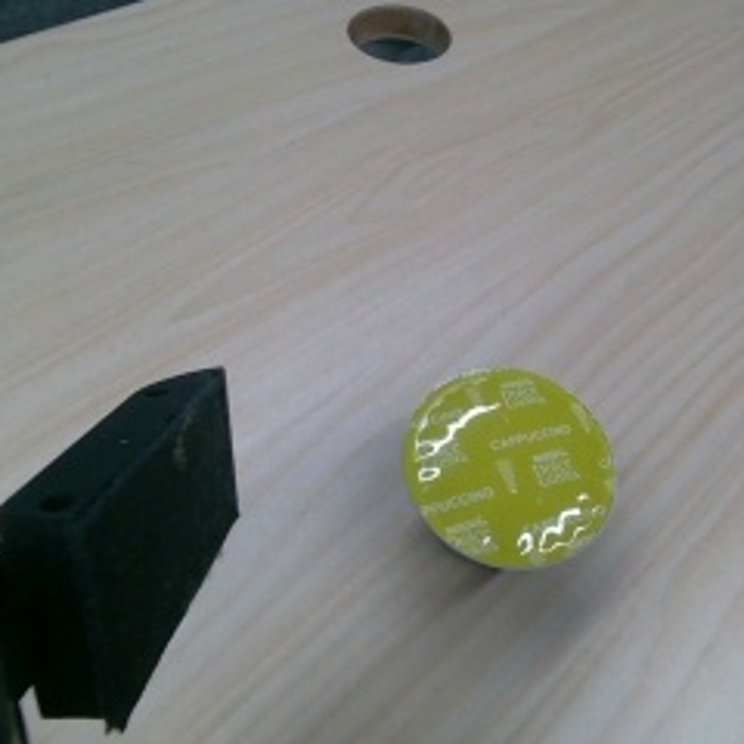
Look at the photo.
Q1. Would you mind estimating how wide the yellow-green coffee capsule at x=506, y=460 is? Answer in meters.
A1. approximately 0.051 m

